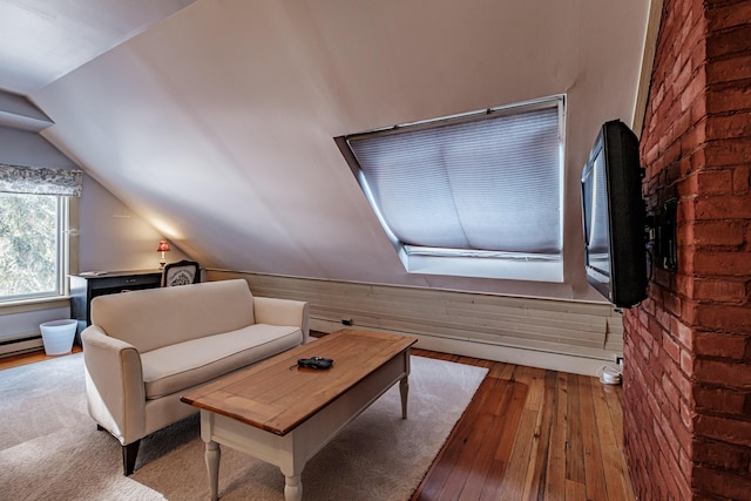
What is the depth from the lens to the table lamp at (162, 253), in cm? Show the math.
Edges: (166, 241), (159, 267)
Actual span parallel to the image plane ≈ 37.1 cm
Span in pixels = sqrt((166 - 159)^2 + (267 - 241)^2) = 27 px
Focal length ≈ 350 px
Distance = focal length * actual span / span in pixels = 350 * 37.1 / 27 = 480.9 cm
